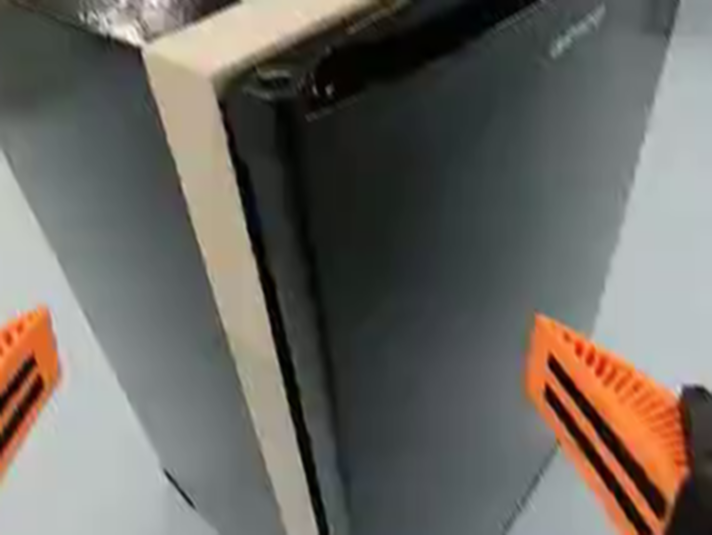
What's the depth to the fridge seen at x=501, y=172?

Around 37.1 cm.

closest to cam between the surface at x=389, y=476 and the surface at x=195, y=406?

Going with the surface at x=389, y=476.

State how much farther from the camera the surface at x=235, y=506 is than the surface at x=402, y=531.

16.0 cm behind.

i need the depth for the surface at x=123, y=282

Looks like 46.8 cm.

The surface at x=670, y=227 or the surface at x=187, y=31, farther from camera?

the surface at x=670, y=227

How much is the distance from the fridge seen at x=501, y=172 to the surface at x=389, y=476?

That's roughly 22.8 cm.

